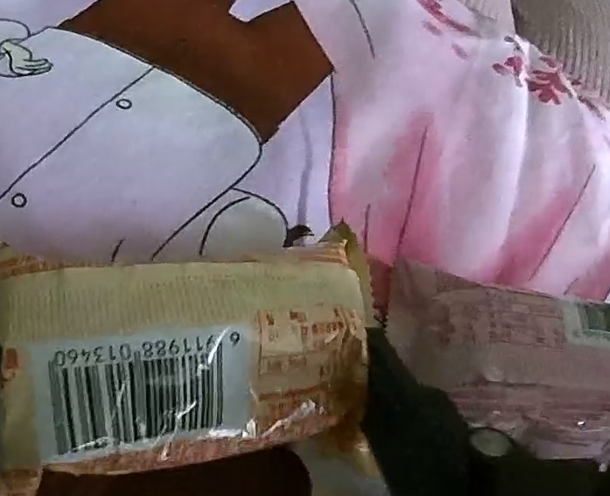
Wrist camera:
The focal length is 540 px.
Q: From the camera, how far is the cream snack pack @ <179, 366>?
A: 94 mm.
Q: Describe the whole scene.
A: Two wrapped packets, one cream-yellow and one pinkish, lie in front of a fabric with a cartoon-style print in white, brown and pink. The yellowish packet shows a barcode and printed text upside down. A dark object sits between the packets near the bottom, and ribbed beige material is visible at the top right.
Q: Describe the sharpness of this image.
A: Slightly soft and grainy
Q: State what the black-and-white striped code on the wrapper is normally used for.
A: It is scanned to identify a product, usually at a checkout.
